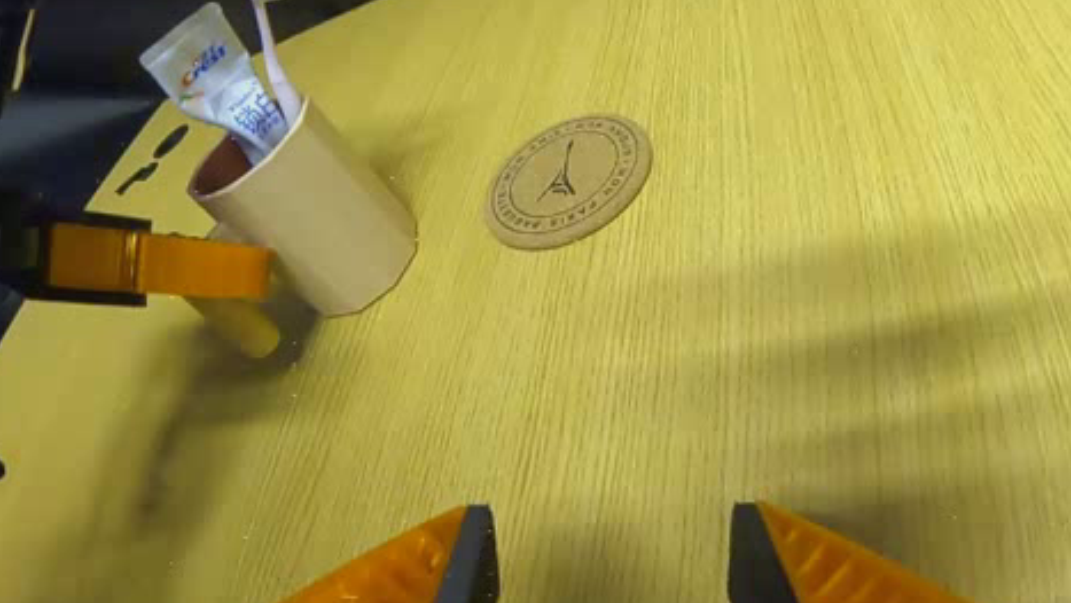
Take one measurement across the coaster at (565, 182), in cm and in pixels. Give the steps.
Real span ≈ 9.0 cm
Opposite edges: (487, 221), (647, 141)
Span in the image = √((647 - 487)² + (221 - 141)²) = 179 px
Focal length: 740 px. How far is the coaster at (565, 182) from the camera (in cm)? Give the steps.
Distance from the camera = focal length · real span / span in the image = 740 · 9.0 / 179 = 37.2 cm
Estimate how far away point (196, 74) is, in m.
0.29
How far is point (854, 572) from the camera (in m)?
0.11
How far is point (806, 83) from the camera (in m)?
0.33
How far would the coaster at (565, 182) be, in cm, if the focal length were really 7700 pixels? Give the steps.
Distance from the camera = focal length · real span / span in the image = 7700 · 9.0 / 179 = 387.2 cm
